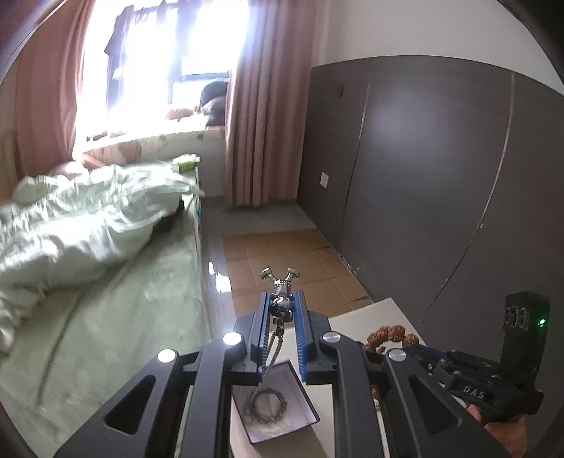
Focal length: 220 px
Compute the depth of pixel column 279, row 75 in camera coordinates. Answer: 1.17 m
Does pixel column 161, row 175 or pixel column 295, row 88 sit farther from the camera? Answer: Pixel column 295, row 88
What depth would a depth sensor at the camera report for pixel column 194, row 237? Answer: 0.70 m
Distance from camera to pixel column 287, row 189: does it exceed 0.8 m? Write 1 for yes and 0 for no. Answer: 1
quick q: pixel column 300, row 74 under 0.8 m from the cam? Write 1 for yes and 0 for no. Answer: 0
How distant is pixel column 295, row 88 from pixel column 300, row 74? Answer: 0.13 m
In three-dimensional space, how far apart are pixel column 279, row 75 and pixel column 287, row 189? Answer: 0.93 m
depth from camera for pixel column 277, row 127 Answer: 1.44 m
